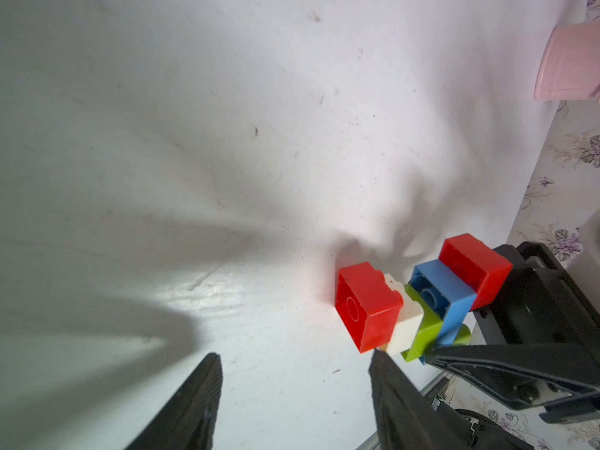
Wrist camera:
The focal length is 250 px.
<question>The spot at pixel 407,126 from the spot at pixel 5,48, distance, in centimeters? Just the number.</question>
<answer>16.1</answer>
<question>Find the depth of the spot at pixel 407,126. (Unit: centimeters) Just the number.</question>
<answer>15.1</answer>
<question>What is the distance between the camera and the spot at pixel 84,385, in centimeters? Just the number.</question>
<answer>7.7</answer>
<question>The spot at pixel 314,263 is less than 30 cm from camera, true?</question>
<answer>yes</answer>
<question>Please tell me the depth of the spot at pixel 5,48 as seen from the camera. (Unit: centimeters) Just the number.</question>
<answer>4.9</answer>
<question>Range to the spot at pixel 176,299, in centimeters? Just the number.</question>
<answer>8.9</answer>
